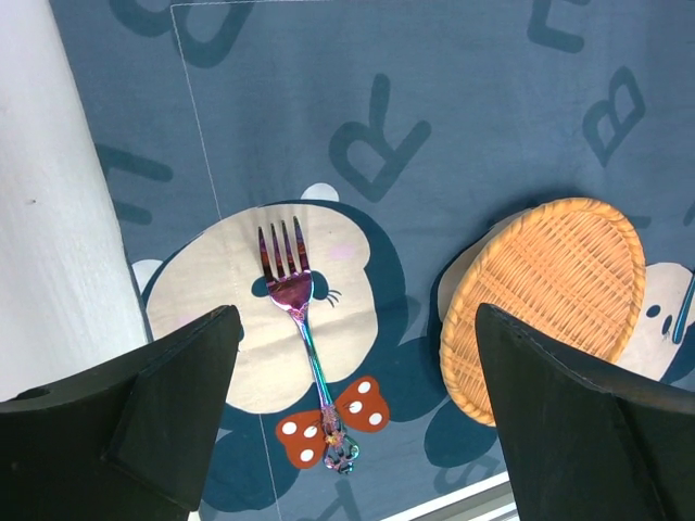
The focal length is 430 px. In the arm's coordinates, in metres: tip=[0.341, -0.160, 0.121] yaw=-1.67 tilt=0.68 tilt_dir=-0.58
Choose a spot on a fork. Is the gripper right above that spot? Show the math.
Fork: pixel (290, 290)
Going straight down, the gripper lands at: (295, 249)
Gap right in the image ≈ -0.003 m
Gap up in the image ≈ -0.025 m
Image right, in the arm's axes = (cos(yaw), sin(yaw)) = (cos(-1.67), sin(-1.67)) = (-0.099, -0.995)
Image up, in the arm's axes = (-sin(yaw), cos(yaw)) = (0.995, -0.099)
Move = gap right × image right + gap up × image up = -0.003 × (-0.099, -0.995) + (-0.025) × (0.995, -0.099) = (-0.025, 0.005) m
New position = tip + move = (0.341, -0.160) + (-0.025, 0.005) = (0.316, -0.155) m
Distance to move = √((-0.025)² + 0.005²) = 0.025 m
Lined up (within 0.02 m)? 0.025 ≥ 0.02, so no
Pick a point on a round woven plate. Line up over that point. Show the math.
Round woven plate: pixel (563, 268)
Going straight down, the gripper lands at: (295, 249)
Gap right in the image ≈ 0.193 m
Gap up in the image ≈ -0.031 m
Image right, in the arm's axes = (cos(yaw), sin(yaw)) = (cos(-1.67), sin(-1.67)) = (-0.099, -0.995)
Image up, in the arm's axes = (-sin(yaw), cos(yaw)) = (0.995, -0.099)
Move = gap right × image right + gap up × image up = 0.193 × (-0.099, -0.995) + (-0.031) × (0.995, -0.099) = (-0.050, -0.189) m
New position = tip + move = (0.341, -0.160) + (-0.050, -0.189) = (0.291, -0.349) m
Distance to move = √((-0.050)² + (-0.189)²) = 0.196 m
Lined up to begin with (within 0.02 m)? 0.196 ≥ 0.02, so no
